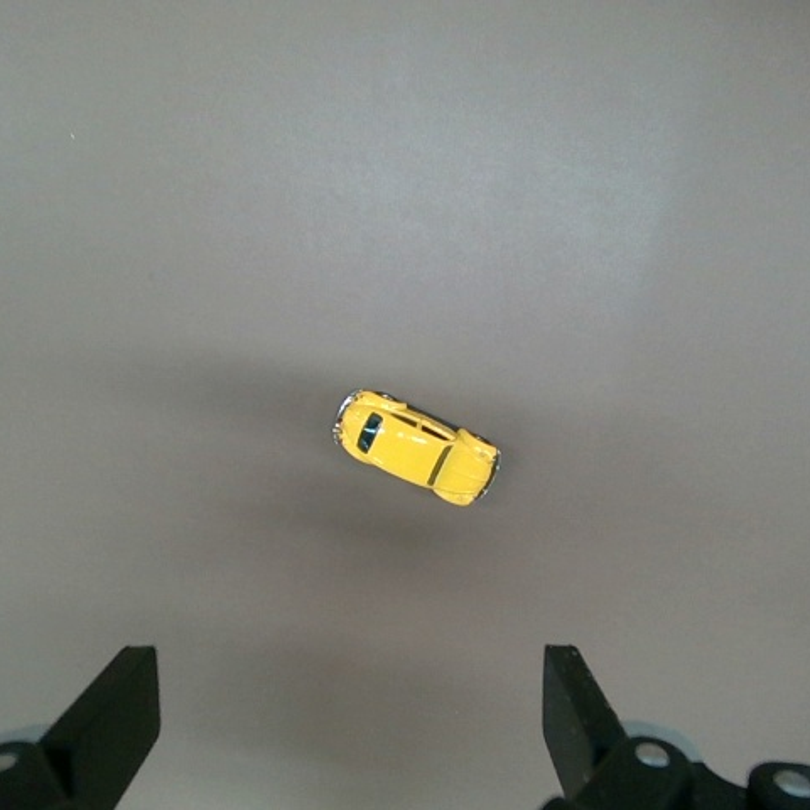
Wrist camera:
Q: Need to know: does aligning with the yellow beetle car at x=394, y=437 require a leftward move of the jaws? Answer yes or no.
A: No.
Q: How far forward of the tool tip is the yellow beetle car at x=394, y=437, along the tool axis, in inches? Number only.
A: 10
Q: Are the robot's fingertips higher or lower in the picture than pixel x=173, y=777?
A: Higher.
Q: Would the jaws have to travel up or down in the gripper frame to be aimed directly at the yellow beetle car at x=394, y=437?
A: up
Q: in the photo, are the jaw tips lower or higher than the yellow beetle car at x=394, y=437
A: Lower.
